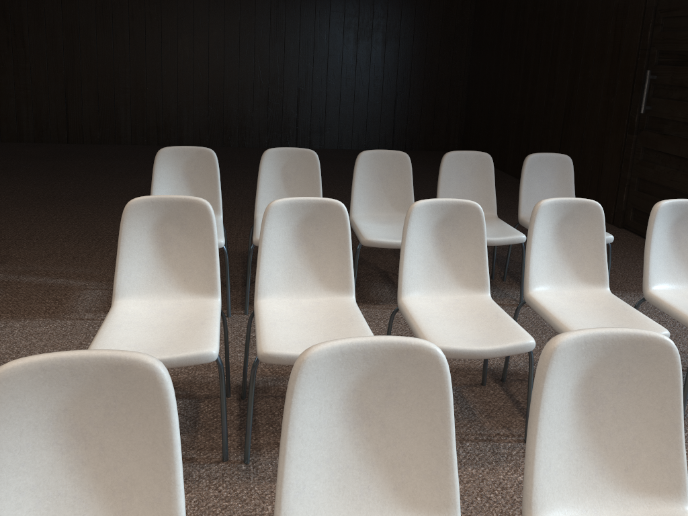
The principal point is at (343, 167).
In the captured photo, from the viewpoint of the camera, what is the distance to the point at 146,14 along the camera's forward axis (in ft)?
26.6

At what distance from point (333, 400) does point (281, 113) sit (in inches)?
297

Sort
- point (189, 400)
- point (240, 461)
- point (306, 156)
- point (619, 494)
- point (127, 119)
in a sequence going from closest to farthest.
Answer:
1. point (619, 494)
2. point (240, 461)
3. point (189, 400)
4. point (306, 156)
5. point (127, 119)

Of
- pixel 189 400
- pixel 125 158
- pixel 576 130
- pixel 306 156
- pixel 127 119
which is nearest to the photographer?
pixel 189 400

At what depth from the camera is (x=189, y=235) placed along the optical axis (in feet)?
8.12

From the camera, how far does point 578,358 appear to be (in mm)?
1427

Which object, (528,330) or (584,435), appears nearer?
(584,435)

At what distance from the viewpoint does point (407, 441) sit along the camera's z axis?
54.0 inches

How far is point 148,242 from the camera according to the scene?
2449mm

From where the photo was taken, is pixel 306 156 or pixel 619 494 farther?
pixel 306 156

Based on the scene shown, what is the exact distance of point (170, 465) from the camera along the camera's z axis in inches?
48.5

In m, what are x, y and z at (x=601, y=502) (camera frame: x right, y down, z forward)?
(0.63, 0.82, 1.44)

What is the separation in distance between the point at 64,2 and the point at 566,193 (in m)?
6.93

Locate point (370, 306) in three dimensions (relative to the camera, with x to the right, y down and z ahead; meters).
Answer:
(0.16, 0.85, 3.59)

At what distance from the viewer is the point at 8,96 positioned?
800 cm

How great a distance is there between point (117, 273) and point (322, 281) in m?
0.84

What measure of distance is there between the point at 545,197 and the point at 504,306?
0.85m

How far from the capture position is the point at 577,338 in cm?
141

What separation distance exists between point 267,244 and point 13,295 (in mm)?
1948

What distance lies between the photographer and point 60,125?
26.9 ft

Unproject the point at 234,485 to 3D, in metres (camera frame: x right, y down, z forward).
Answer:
(-0.39, 1.13, 2.08)

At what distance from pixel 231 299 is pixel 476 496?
1.91 metres

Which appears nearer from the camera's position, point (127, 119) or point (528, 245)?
point (528, 245)
